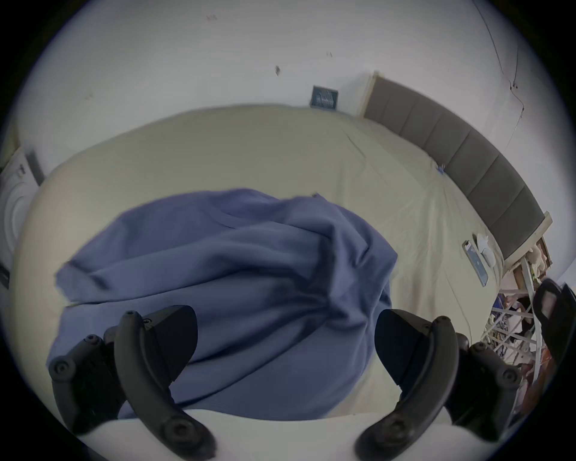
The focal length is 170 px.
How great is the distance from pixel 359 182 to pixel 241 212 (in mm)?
254

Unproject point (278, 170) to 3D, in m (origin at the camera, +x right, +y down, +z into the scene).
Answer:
(-0.018, -0.116, 0.309)

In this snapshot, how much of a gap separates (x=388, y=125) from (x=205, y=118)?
913mm

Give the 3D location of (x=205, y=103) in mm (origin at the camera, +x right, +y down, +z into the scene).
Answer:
(-393, -608, 594)

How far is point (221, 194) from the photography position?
9.52 inches

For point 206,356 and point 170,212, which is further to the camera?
point 170,212

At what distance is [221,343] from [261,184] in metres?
0.234

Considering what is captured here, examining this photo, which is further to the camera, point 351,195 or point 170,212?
point 351,195

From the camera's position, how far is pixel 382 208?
0.981ft

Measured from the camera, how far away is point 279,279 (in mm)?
174

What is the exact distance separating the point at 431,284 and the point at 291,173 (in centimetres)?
32.7

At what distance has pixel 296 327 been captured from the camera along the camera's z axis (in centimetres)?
14.6

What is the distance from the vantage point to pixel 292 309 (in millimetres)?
156

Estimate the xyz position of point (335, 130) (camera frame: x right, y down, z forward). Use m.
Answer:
(0.169, -0.359, 0.526)

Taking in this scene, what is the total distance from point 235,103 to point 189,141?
508mm

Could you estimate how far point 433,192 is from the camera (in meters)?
0.404

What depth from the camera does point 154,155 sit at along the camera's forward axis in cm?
29.5

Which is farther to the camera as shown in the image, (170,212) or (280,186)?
(280,186)

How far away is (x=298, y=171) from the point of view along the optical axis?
1.037ft

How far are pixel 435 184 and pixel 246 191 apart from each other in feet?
2.051

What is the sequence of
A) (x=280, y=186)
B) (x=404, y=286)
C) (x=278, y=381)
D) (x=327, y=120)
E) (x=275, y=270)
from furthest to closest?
(x=327, y=120) > (x=280, y=186) > (x=404, y=286) > (x=275, y=270) > (x=278, y=381)

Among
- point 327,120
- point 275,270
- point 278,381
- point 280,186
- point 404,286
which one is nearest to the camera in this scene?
point 278,381

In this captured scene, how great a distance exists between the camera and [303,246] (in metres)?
0.178
